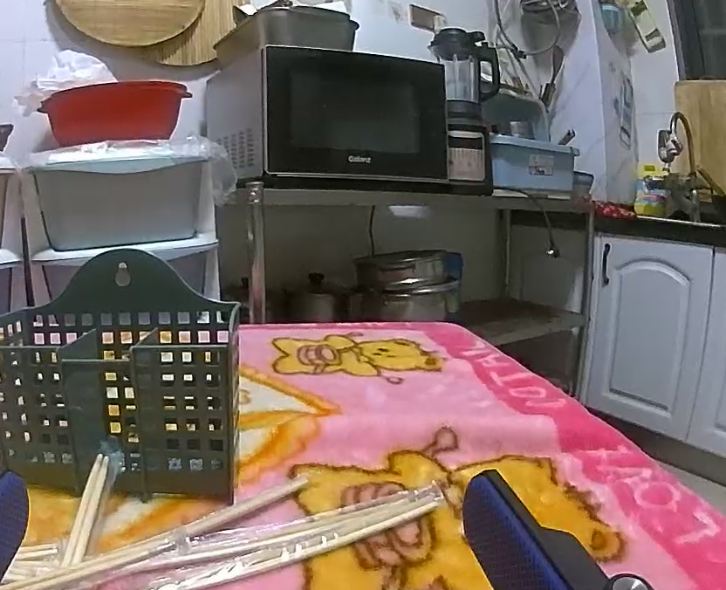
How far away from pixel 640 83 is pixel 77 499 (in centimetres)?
234.3

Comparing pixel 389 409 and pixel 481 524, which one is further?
pixel 389 409

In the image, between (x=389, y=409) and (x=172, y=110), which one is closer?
(x=389, y=409)

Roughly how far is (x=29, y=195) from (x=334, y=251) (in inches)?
34.21

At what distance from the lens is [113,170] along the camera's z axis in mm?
785

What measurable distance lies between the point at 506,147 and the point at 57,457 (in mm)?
1368

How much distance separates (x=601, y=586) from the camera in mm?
73

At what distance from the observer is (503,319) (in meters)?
1.558

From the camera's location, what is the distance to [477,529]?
10.9 cm

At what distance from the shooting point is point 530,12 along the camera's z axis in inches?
71.86

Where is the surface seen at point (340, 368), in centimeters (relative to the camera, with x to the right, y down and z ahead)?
(-2.5, 8.4, 61.0)

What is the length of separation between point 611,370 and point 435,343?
1164 millimetres

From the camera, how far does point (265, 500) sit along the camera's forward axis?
320 millimetres

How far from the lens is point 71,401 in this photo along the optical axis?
0.299 metres

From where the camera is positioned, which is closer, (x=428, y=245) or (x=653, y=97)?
(x=428, y=245)

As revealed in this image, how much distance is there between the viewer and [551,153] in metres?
1.528

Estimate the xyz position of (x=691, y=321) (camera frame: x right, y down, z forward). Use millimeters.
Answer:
(993, 59, 1379)

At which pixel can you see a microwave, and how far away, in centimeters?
(339, 121), 100.6 centimeters
